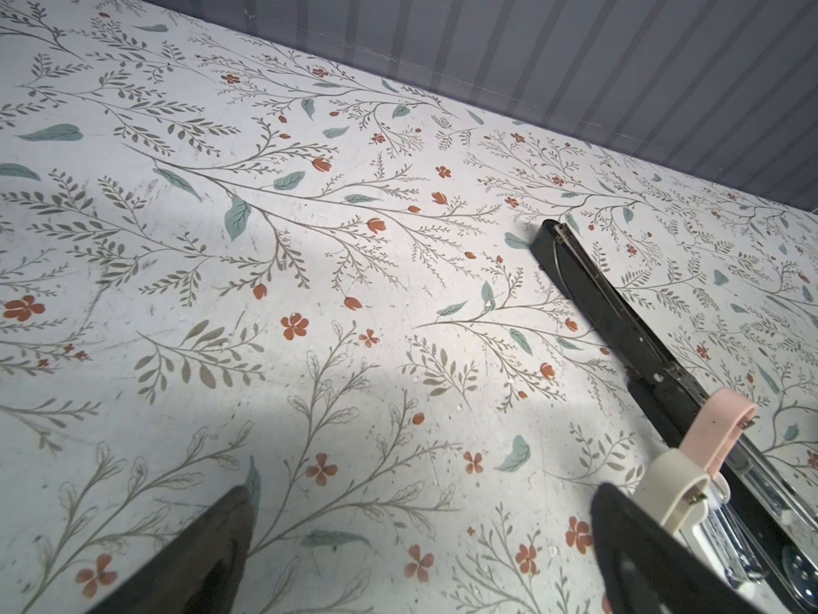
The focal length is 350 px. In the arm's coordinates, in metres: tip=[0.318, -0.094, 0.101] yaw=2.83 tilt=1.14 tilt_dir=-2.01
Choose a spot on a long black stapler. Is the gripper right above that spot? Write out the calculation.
Long black stapler: at (615, 313)
Going straight down, the gripper lands at: (367, 541)
Offset right in the picture ≈ 0.172 m
Offset up in the picture ≈ 0.136 m
Picture right, in the arm's axes = (cos(yaw), sin(yaw)) = (cos(2.83), sin(2.83)) = (-0.952, 0.307)
Picture up, in the arm's axes = (-sin(yaw), cos(yaw)) = (-0.307, -0.952)
Move = offset right · picture right + offset up · picture up = 0.172 · (-0.952, 0.307) + 0.136 · (-0.307, -0.952) = (-0.205, -0.077) m
Target = tip + move = (0.318, -0.094) + (-0.205, -0.077) = (0.113, -0.171) m
Length of the move = √((-0.205)² + (-0.077)²) = 0.219 m
Lined up (within 0.02 m)? 0.219 ≥ 0.02, so no
